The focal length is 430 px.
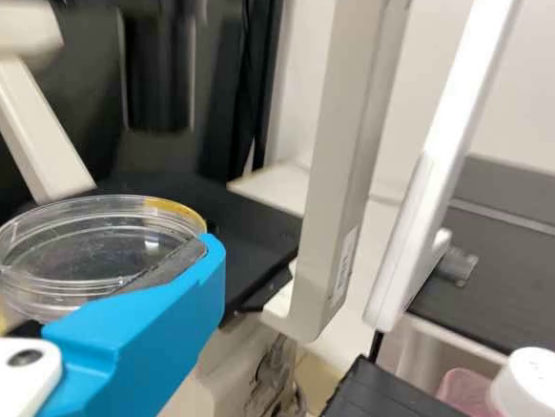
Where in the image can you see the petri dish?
(49, 252)

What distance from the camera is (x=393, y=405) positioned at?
24.6 centimetres

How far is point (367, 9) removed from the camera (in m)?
0.19

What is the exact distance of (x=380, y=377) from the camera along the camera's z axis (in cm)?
26.3

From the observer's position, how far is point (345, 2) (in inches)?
7.69
